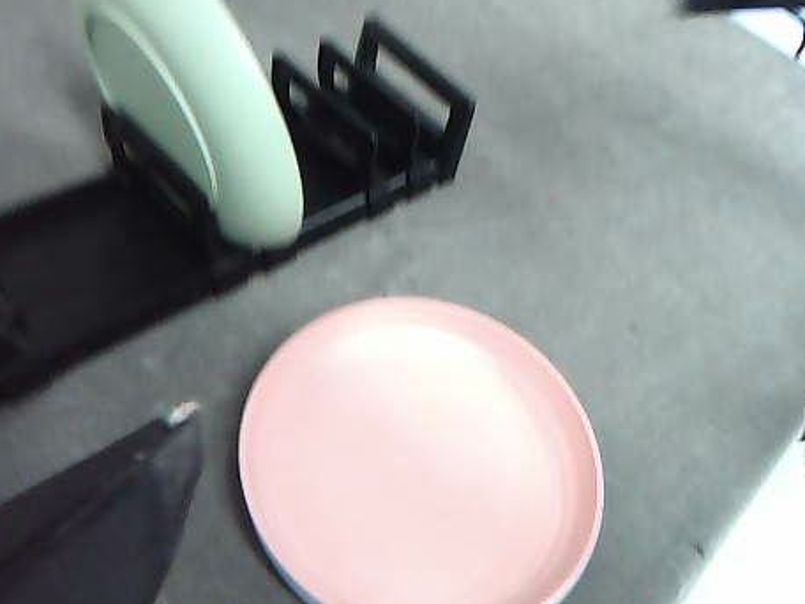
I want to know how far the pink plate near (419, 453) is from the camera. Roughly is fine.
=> 47 cm
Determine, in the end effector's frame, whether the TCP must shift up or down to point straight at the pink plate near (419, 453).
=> down
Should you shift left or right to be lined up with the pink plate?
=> left
